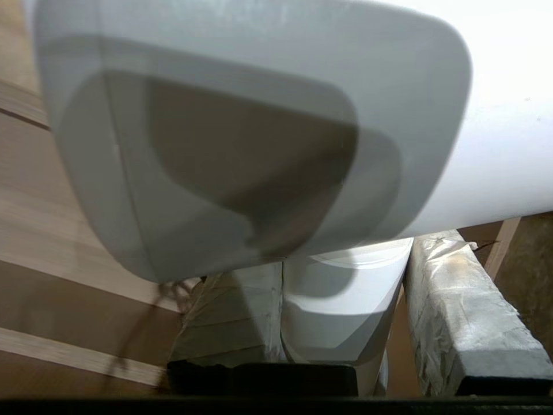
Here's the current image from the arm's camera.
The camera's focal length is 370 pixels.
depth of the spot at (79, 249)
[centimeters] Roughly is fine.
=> 40 centimeters, roughly.
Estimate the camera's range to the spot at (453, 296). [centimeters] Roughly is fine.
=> It's about 8 centimeters away.
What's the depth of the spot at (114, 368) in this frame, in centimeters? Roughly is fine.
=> Depth: 32 centimeters.
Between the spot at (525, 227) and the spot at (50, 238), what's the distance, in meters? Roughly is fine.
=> approx 0.56 meters
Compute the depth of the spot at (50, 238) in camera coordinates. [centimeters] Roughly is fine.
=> Close to 40 centimeters.
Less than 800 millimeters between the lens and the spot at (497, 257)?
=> Yes
